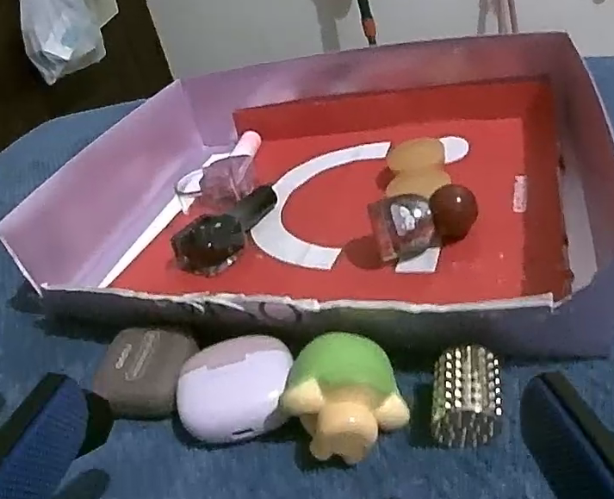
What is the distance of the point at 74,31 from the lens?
1.045 metres

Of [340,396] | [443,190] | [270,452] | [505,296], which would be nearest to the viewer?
[340,396]

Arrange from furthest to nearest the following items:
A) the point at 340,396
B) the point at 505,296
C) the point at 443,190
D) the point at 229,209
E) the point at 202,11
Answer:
the point at 202,11
the point at 229,209
the point at 443,190
the point at 505,296
the point at 340,396

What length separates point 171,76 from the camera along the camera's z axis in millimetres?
1659

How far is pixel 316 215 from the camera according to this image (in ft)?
1.076

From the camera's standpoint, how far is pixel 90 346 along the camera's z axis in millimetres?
279

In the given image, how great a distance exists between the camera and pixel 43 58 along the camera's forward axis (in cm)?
101.4

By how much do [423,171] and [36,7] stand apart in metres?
1.081

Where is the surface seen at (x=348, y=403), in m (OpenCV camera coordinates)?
(0.014, 0.053, 0.178)

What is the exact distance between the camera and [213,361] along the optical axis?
0.211m

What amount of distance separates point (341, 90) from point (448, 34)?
3.796ft

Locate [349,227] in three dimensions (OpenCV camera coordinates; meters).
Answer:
(0.025, -0.013, 0.309)

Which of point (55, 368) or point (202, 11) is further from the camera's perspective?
point (202, 11)

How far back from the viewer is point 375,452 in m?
0.188

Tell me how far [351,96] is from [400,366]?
0.238 meters

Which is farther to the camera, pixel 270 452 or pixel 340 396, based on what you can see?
pixel 270 452

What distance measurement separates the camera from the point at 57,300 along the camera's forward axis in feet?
0.890

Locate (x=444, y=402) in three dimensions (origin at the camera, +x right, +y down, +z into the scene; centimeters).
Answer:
(4.7, 5.3, 17.3)

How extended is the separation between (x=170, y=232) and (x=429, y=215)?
18.3 centimetres

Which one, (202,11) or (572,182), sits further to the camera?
(202,11)

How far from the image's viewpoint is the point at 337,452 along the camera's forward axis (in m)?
0.177

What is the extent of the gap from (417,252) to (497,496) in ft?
0.460

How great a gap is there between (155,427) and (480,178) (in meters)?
0.231
